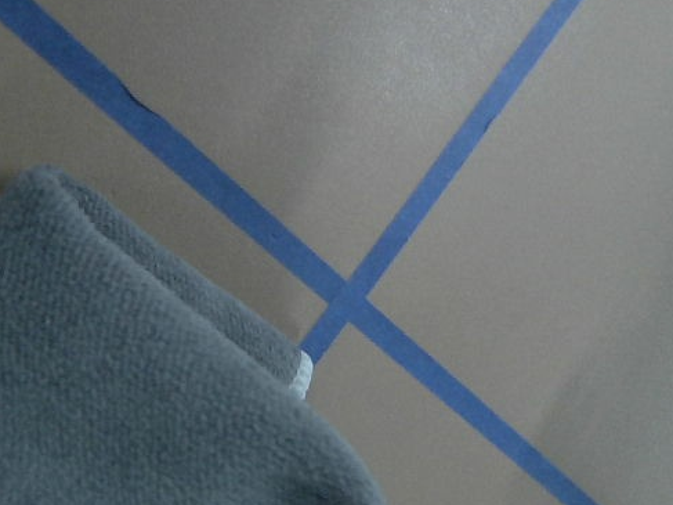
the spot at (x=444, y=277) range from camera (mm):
243
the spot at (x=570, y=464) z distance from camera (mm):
289
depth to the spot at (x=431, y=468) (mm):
256
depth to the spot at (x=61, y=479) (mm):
167
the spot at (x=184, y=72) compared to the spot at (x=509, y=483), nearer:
spot at (x=184, y=72)
